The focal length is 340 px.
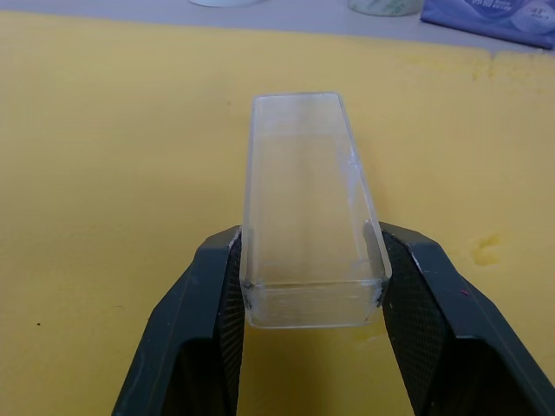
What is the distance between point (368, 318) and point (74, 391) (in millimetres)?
79

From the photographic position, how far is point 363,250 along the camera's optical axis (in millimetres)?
86

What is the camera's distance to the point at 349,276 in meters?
0.08

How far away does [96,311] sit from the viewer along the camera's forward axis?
10.2 centimetres

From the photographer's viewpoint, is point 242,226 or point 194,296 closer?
point 194,296

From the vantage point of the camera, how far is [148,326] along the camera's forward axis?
2.43 inches

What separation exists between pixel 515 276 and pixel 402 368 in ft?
0.21

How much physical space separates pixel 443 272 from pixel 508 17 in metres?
0.31

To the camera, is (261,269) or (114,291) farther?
(114,291)

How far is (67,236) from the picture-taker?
0.403 ft

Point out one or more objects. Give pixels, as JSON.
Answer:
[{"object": "clear cover", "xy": [308, 209]}]

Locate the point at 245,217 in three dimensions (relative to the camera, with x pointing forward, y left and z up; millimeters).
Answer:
(97, 10, -3)

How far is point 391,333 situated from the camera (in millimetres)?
84

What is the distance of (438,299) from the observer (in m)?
0.06

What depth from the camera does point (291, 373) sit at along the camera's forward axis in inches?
3.31

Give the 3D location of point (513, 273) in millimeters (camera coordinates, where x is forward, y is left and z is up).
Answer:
(112, -78, -22)

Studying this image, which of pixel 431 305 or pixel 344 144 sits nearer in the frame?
pixel 431 305

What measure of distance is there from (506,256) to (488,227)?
1.3 centimetres
